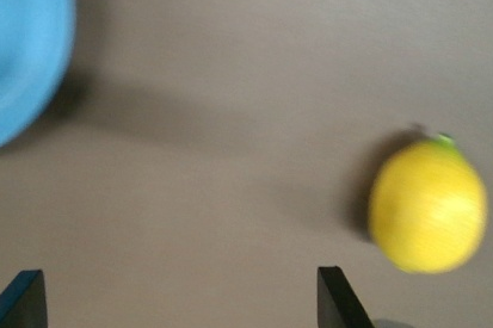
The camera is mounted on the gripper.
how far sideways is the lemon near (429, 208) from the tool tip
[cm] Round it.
14 cm to the right.

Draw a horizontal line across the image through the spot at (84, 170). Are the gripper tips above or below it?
Below.

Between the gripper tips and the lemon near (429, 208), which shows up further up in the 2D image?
The lemon near (429, 208).

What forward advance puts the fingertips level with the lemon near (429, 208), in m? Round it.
Around 0.10 m.

